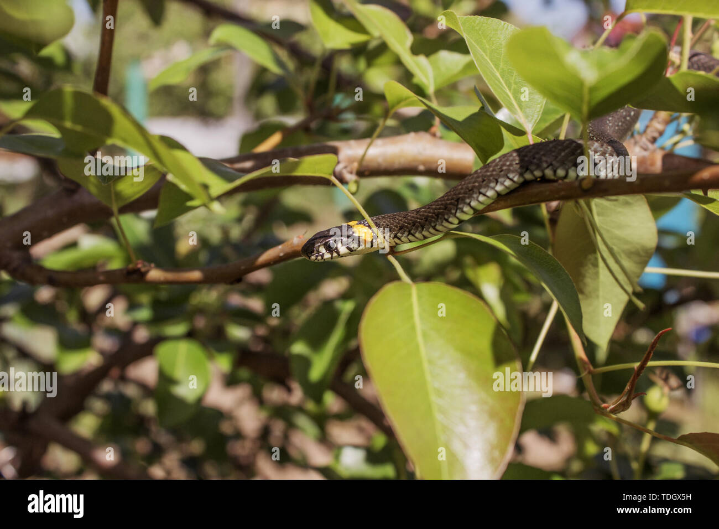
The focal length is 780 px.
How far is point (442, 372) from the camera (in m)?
0.23
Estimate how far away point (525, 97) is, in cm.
26.9
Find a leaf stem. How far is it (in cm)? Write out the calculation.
Location: (120, 224)
Endpoints: (110, 182), (133, 263)
Apparent size = sqrt((133 - 110)^2 + (263 - 182)^2) = 84 px
Actual size: about 2.9 cm
Distance = focal length * actual size / apparent size = 780 * 2.9 / 84 = 26.9 cm
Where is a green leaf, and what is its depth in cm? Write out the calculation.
Location: (441, 378)
Endpoints: (398, 282), (486, 478)
Apparent size = sqrt((486 - 398)^2 + (478 - 282)^2) = 215 px
Actual size: about 6.2 cm
Distance = focal length * actual size / apparent size = 780 * 6.2 / 215 = 22.5 cm
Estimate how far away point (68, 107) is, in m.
0.21
